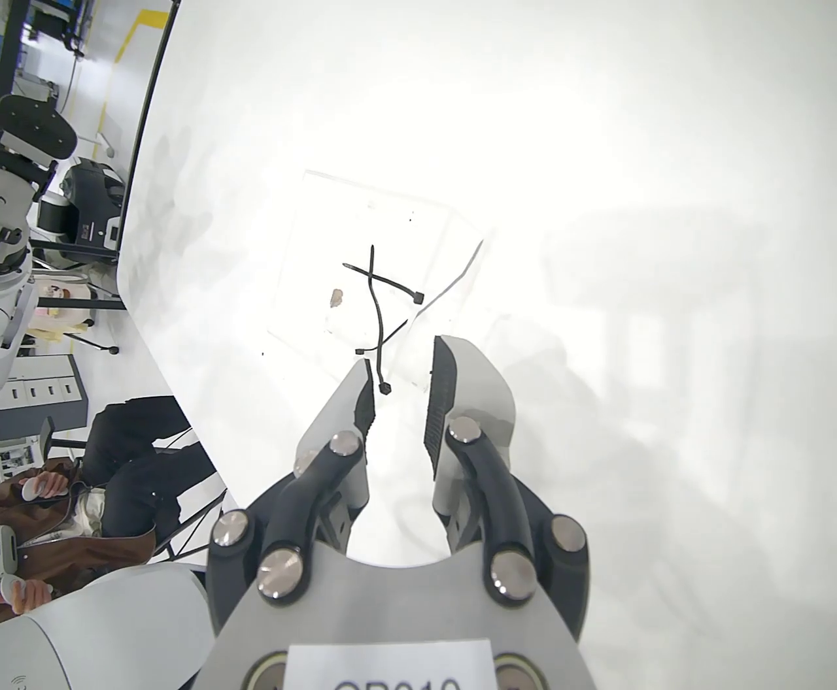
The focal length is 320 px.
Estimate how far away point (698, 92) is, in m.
0.106
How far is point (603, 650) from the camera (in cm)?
14.2
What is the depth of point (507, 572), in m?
0.061
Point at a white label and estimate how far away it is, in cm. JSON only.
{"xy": [463, 664], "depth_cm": 5.5}
